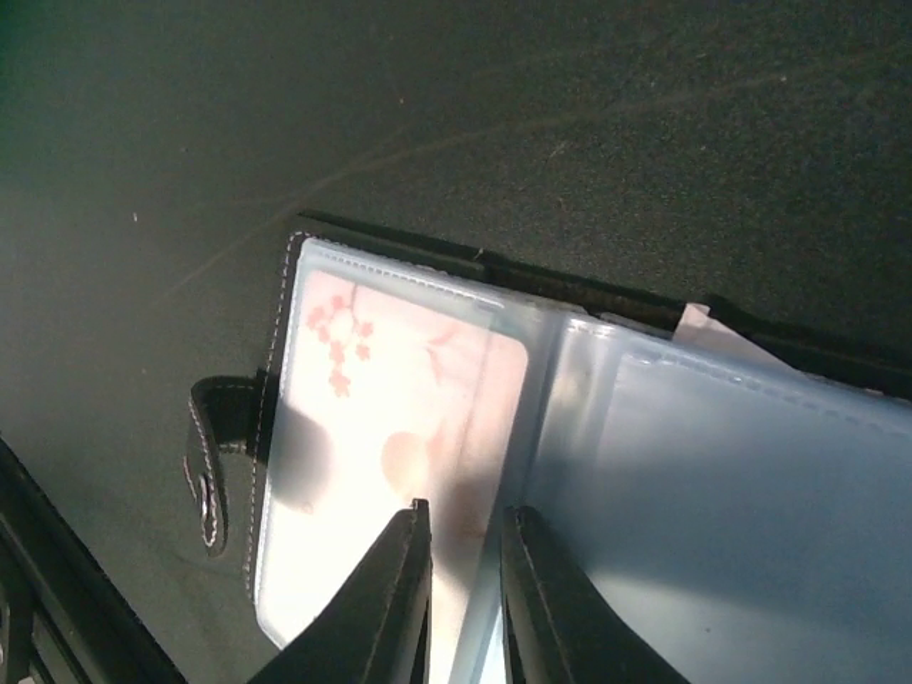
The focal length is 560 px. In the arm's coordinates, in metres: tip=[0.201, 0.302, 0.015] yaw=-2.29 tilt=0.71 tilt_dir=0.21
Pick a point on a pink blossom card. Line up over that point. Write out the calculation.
Pink blossom card: pixel (385, 413)
Spot straight below the gripper: (466, 537)
Offset right in the image ≈ -0.018 m
Offset up in the image ≈ 0.020 m
Image right, in the arm's axes = (cos(yaw), sin(yaw)) = (cos(-2.29), sin(-2.29)) = (-0.659, -0.752)
Image up, in the arm's axes = (-sin(yaw), cos(yaw)) = (0.752, -0.659)
Move = offset right * image right + offset up * image up = -0.018 * (-0.659, -0.752) + 0.020 * (0.752, -0.659) = (0.027, 0.000) m
Goal = tip + move = (0.201, 0.302) + (0.027, 0.000) = (0.228, 0.302) m
Distance to move = sqrt(0.027^2 + 0.000^2) = 0.027 m
Lined up already (within 0.02 m)? 0.027 >= 0.02, so no
